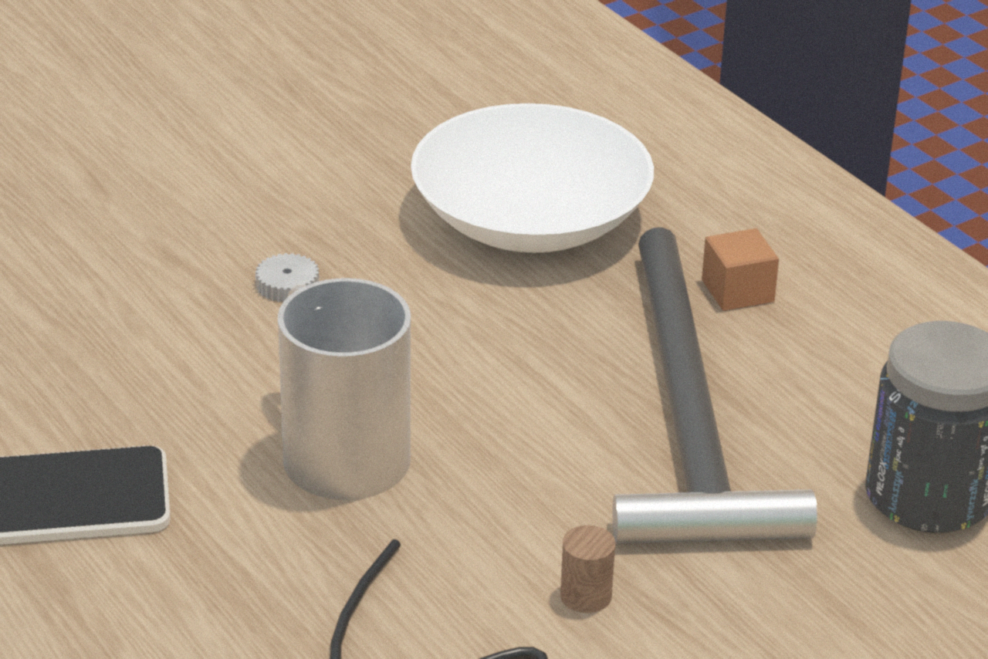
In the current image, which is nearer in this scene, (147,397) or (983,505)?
(983,505)

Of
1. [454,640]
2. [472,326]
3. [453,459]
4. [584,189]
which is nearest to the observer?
[454,640]

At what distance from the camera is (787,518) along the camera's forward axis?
1375 mm

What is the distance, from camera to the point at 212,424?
1.464m

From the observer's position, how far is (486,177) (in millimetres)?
1671

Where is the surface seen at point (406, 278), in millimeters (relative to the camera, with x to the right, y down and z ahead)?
(-56, -33, 1588)

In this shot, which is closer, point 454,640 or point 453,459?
point 454,640

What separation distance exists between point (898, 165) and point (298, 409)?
206.8 cm

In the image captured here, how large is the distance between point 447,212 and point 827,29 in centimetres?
140.1

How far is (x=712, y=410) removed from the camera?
1451mm

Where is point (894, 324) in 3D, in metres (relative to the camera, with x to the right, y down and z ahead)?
(0.249, -0.003, 1.558)

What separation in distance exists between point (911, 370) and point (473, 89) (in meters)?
0.526

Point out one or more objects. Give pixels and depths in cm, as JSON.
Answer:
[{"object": "cube", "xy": [739, 269], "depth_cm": 154.9}, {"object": "jar", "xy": [932, 429], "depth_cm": 135.0}]

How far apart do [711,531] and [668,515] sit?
1.00 inches

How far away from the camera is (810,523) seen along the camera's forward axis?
4.517 feet

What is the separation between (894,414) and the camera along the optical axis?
1.363 meters

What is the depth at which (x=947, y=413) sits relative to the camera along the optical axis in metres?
1.346

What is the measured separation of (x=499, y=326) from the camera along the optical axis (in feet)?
5.080
